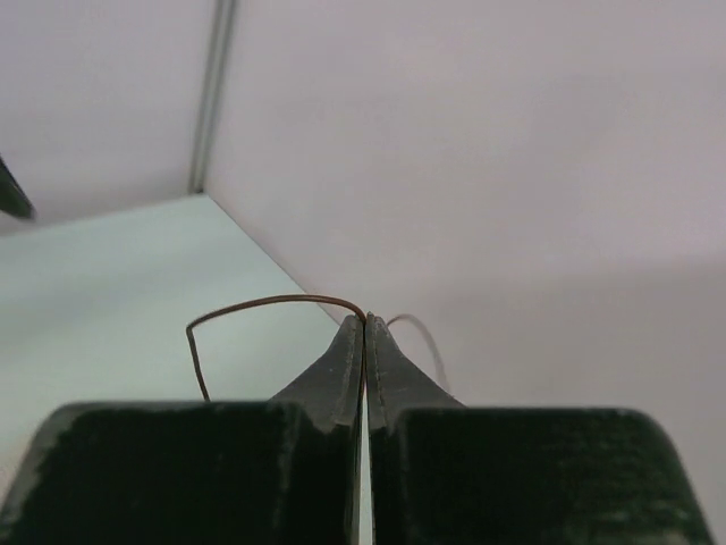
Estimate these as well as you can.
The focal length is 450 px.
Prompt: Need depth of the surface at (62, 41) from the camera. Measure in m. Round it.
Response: I'd estimate 0.66 m.

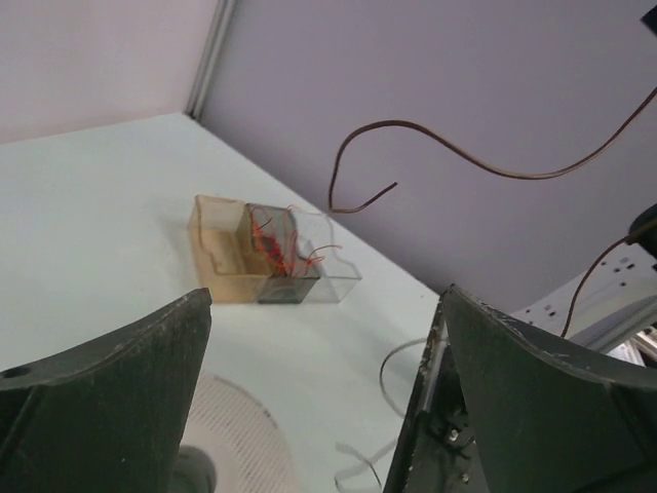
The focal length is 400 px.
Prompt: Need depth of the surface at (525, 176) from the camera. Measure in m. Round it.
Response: I'd estimate 0.76 m.

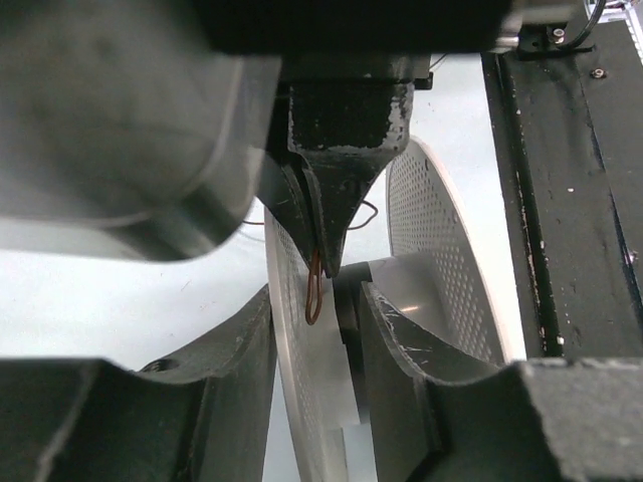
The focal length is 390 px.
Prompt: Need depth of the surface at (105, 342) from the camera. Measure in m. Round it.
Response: I'd estimate 0.34 m.

